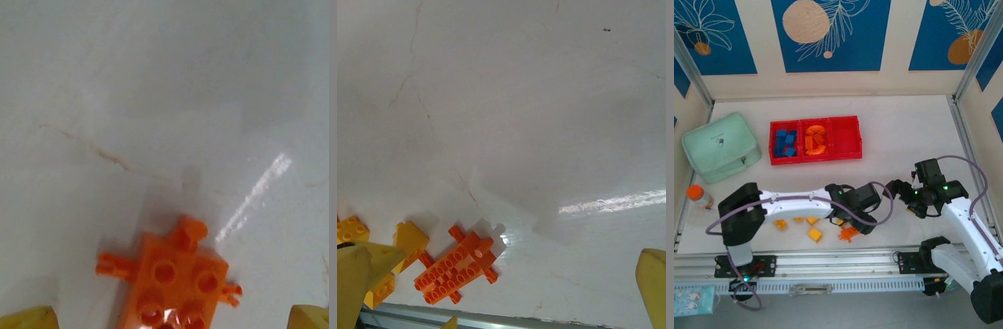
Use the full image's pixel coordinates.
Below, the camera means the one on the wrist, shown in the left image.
**Question:** Along the tool's pointing axis, how far past the tip is the orange lego at (x=164, y=323)?
**Answer:** 2.5 centimetres.

